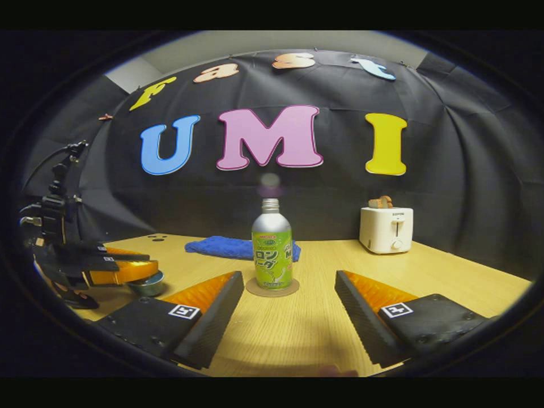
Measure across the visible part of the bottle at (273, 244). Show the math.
Physical size ≈ 6.2 cm
Endpoints: (253, 244), (292, 244)
Apparent size = 292 - 253 = 39 px
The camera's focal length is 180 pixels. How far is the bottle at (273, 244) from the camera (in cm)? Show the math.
Distance from the camera = focal length · physical size / apparent size = 180 · 6.2 / 39 = 28.6 cm
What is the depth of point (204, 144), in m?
0.569
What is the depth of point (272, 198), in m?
0.609
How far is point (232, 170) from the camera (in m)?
0.591
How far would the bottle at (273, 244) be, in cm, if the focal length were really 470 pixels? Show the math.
Distance from the camera = focal length · physical size / apparent size = 470 · 6.2 / 39 = 74.7 cm
